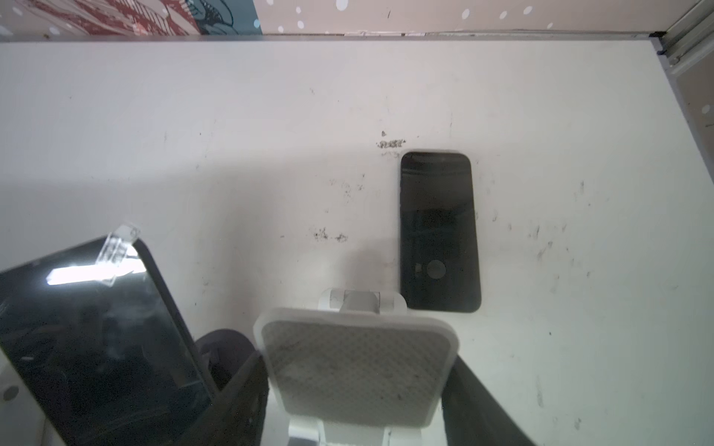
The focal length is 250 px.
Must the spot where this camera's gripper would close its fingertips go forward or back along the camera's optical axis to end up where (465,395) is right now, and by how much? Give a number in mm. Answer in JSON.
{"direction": "back", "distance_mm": 24}

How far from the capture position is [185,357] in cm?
13.2

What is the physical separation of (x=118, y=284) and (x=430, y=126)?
0.285m

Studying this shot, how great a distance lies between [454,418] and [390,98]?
0.288m

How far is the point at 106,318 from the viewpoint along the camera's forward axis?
0.399 ft

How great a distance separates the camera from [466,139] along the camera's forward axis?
276 millimetres

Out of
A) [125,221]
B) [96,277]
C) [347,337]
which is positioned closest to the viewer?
[347,337]

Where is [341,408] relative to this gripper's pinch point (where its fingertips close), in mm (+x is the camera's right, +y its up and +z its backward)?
(-5, -21, -7)

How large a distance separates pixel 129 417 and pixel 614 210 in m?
0.411

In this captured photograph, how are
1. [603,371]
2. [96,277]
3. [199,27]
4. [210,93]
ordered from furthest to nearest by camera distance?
[199,27]
[210,93]
[603,371]
[96,277]

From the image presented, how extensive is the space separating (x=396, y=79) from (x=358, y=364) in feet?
0.989

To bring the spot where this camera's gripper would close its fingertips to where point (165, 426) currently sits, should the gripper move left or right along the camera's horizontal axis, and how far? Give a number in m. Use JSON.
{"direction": "left", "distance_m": 0.101}

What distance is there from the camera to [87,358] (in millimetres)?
123

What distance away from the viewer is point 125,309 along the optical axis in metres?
0.123

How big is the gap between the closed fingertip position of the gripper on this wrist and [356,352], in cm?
1.6

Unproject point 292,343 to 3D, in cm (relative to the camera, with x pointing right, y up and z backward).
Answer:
(-2.1, -3.8, -8.2)

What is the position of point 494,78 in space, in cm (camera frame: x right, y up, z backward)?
(16.6, 15.8, -30.1)

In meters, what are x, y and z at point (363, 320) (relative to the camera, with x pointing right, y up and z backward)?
(0.002, -0.029, -0.076)

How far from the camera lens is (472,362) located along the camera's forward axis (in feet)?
0.702

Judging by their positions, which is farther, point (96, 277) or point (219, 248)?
point (219, 248)

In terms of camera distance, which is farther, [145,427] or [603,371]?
[603,371]

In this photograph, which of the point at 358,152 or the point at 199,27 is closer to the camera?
the point at 358,152

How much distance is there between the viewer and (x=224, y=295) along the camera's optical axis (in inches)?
9.10

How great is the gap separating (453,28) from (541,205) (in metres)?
0.255

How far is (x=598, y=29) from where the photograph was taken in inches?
13.45

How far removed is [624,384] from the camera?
0.208 m

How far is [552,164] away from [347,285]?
246mm
